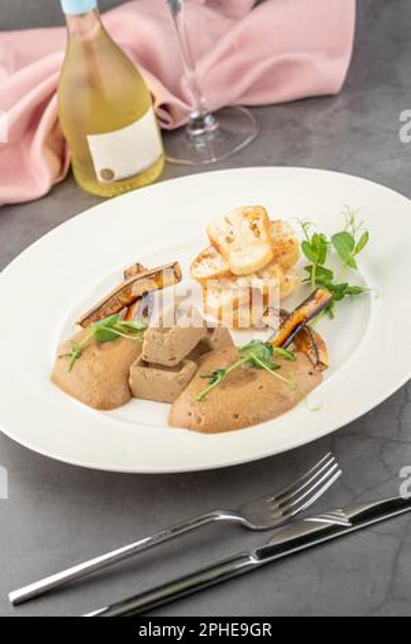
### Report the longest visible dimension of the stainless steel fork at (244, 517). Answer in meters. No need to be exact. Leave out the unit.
0.18

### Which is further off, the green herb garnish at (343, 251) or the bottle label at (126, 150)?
bottle label

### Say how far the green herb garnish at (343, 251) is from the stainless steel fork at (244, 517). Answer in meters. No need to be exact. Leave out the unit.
0.20

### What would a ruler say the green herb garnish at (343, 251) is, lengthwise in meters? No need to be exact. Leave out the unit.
0.07

